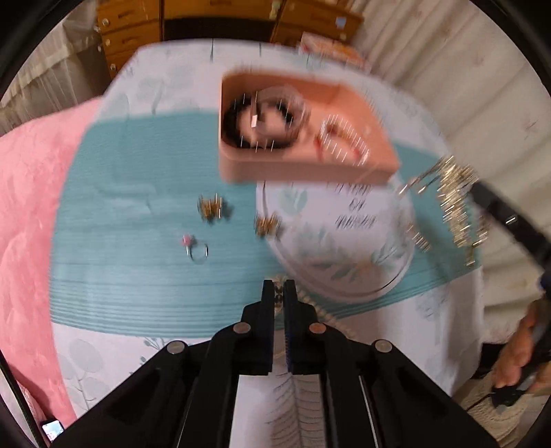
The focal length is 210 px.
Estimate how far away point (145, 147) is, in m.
0.18
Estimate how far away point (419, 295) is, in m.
0.21
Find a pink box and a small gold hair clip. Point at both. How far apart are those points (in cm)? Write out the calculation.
Pink box: pixel (299, 162), depth ≈ 16.5 cm
Small gold hair clip: pixel (264, 226), depth ≈ 18.2 cm
Difference in the image plane ≈ 5.9 cm
Depth difference = 18.2 − 16.5 = 1.7 cm
Distance = √(difference in the image plane² + depth difference²) = √(5.9² + 1.7²) = 6.1 cm
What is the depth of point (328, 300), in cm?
18.2
